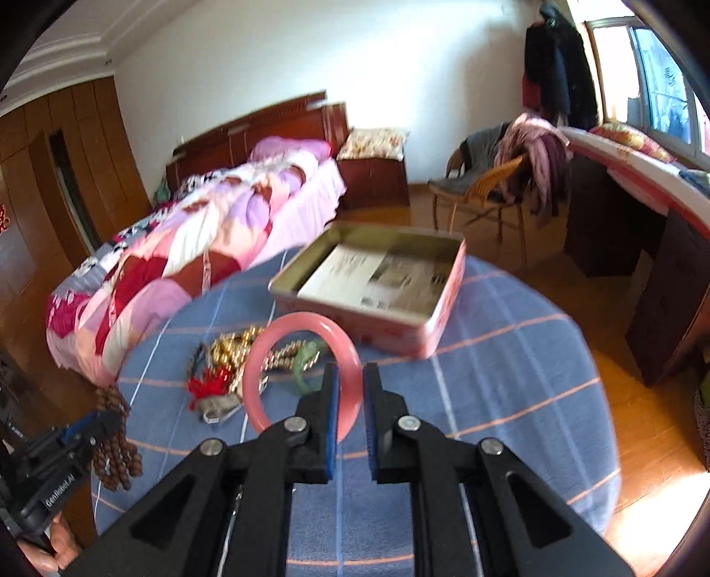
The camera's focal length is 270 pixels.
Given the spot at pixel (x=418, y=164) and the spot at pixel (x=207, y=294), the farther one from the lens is the spot at pixel (x=418, y=164).
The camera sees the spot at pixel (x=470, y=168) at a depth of 1.2 metres.
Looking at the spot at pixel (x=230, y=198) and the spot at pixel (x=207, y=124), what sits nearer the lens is the spot at pixel (x=230, y=198).
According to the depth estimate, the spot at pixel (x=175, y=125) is 2.1 metres from the camera.
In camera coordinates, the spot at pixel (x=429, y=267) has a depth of 0.3 metres.
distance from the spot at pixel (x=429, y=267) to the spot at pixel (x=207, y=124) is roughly 2.9 metres
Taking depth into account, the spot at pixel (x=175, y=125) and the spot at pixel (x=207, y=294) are 3.1 metres apart.
